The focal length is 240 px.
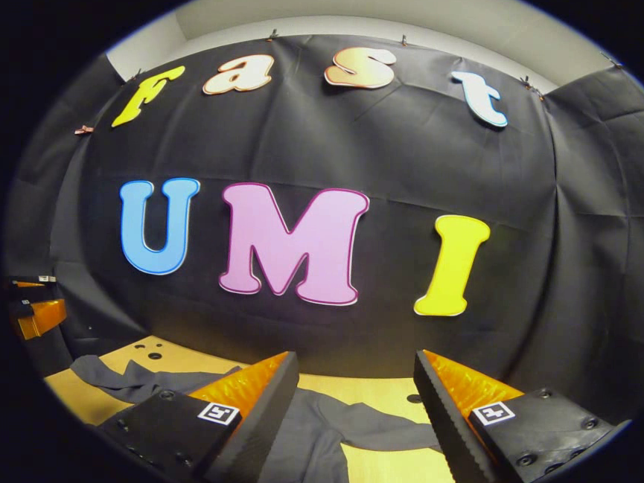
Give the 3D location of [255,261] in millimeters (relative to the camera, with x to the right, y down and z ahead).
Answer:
(-163, 54, 567)

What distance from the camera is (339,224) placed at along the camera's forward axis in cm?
54.1

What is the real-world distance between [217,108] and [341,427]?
0.994 meters

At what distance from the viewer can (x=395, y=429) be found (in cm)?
35.6

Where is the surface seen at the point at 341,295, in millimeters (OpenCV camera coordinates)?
(45, 146, 560)

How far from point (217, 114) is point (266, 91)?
0.524 ft

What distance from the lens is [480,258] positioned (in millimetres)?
533

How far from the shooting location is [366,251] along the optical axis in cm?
54.6

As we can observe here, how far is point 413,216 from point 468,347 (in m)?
0.500

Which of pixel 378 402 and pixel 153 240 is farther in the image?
pixel 153 240

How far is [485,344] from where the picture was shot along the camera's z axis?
1.823ft

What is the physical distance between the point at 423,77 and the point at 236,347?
1.094 m

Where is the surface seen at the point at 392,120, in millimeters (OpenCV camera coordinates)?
(170, -359, 528)

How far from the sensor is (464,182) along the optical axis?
522 millimetres

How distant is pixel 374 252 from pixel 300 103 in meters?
0.493

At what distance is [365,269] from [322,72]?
2.154ft

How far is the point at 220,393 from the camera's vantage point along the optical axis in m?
0.080

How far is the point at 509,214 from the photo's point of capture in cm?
51.9

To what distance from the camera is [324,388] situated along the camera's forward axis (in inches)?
21.92

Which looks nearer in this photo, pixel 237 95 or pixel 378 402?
pixel 378 402
